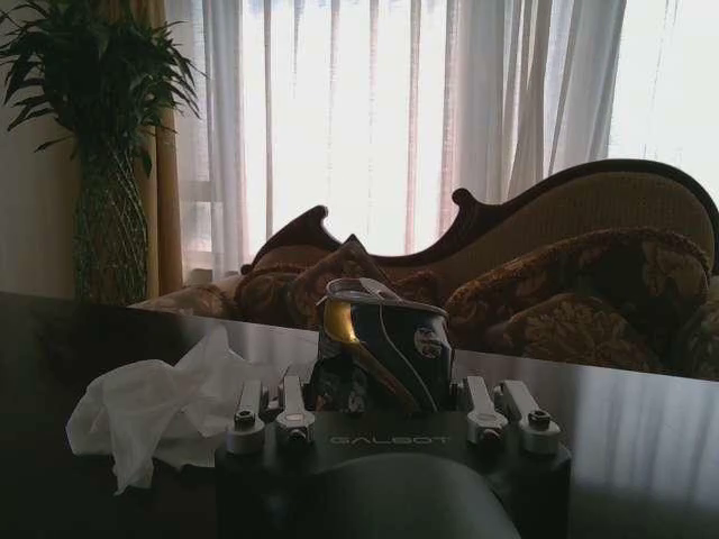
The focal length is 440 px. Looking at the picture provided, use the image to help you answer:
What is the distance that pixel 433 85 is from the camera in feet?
6.833

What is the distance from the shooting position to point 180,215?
258.7 cm

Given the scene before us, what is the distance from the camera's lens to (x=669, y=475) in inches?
8.79

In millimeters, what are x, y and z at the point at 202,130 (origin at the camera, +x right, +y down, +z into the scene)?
(-882, -826, 2537)

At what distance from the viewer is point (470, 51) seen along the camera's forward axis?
79.15 inches

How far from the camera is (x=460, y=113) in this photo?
206.7 cm

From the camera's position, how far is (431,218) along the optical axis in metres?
2.181

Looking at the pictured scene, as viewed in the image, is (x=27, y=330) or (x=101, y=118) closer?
(x=27, y=330)

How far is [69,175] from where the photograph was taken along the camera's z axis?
253.2cm

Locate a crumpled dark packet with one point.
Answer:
[385, 341]

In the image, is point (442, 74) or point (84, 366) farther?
point (442, 74)

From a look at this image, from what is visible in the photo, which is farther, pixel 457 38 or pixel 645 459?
pixel 457 38

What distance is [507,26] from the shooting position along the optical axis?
1955 mm

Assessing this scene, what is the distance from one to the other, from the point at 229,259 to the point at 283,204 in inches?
19.22

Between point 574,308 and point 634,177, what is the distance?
1.771ft

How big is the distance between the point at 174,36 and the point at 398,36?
51.05 inches

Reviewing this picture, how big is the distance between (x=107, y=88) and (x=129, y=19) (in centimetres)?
86.5

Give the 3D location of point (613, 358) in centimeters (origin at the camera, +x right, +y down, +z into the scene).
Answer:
(62.2, 20.7, 104.5)
